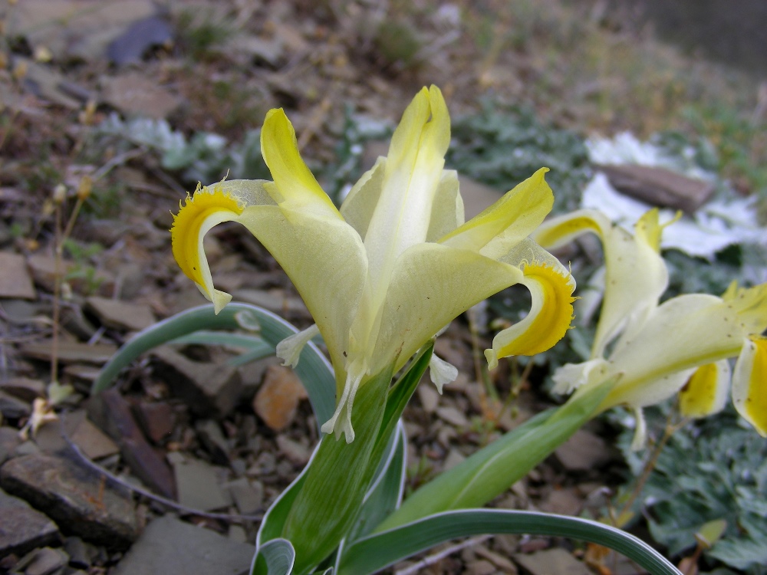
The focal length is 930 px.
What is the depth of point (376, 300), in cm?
14.8
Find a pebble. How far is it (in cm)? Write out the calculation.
Pixel: (199, 382)
Edges: (152, 356), (238, 402)
Size in pixels = √((238 - 152)² + (402 - 356)²) = 98 px
Real size ≈ 2.2 cm
Depth = focal length × real size / size in pixels = 930 × 2.2 / 98 = 20.9 cm
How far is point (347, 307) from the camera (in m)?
0.15
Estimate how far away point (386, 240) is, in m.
0.15
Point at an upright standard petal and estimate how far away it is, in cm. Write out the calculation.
Pixel: (408, 185)
Edges: (376, 302), (436, 87)
Size in pixels = √((436 - 376)² + (302 - 87)²) = 223 px
Real size ≈ 3.7 cm
Depth = focal length × real size / size in pixels = 930 × 3.7 / 223 = 15.4 cm
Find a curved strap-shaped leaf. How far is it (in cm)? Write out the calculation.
Pixel: (231, 320)
Edges: (134, 336), (327, 361)
Size in pixels = √((327 - 134)² + (361 - 336)²) = 195 px
Real size ≈ 3.8 cm
Depth = focal length × real size / size in pixels = 930 × 3.8 / 195 = 18.1 cm
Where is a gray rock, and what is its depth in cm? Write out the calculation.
Pixel: (131, 441)
Edges: (97, 395), (172, 497)
Size in pixels = √((172 - 97)² + (497 - 395)²) = 127 px
Real size ≈ 2.7 cm
Depth = focal length × real size / size in pixels = 930 × 2.7 / 127 = 19.8 cm
